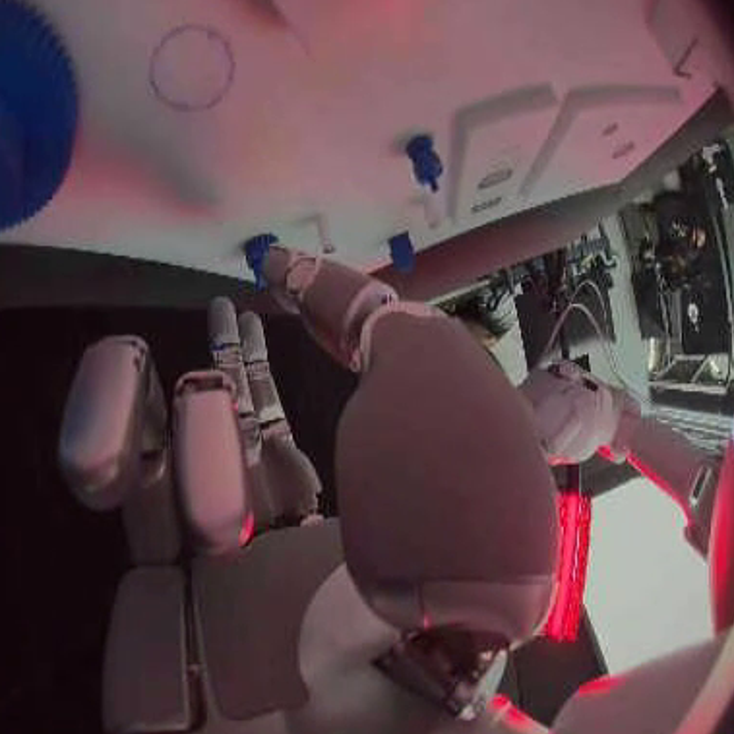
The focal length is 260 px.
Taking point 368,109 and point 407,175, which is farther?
point 407,175

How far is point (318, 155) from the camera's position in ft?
0.321

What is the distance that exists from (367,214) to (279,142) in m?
0.087

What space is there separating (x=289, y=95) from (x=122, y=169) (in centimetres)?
6.0

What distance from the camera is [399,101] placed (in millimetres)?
83

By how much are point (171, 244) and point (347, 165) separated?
9.5 centimetres

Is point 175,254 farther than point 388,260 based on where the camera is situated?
No

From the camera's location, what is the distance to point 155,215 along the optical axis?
8.0 cm

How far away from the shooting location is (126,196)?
0.204 feet

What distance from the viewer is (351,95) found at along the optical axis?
0.243ft

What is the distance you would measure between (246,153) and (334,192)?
5.7cm

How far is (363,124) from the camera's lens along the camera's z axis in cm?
9.0

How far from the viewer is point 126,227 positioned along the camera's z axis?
7.4 centimetres

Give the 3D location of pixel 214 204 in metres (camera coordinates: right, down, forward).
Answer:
(-0.067, -0.060, 0.095)

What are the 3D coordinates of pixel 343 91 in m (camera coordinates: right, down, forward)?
(-0.005, -0.076, 0.071)

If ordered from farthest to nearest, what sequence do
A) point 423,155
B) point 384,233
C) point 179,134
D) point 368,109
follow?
point 384,233 → point 423,155 → point 368,109 → point 179,134

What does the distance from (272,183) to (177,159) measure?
0.146 ft

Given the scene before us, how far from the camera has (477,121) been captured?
3.81 inches

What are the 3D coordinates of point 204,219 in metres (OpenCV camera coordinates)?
(-0.075, -0.057, 0.100)

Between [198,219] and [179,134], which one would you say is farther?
[198,219]

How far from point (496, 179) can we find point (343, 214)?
0.345 feet

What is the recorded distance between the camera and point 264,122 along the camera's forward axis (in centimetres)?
7.1

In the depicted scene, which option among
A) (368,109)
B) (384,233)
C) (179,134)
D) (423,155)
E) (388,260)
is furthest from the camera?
(388,260)
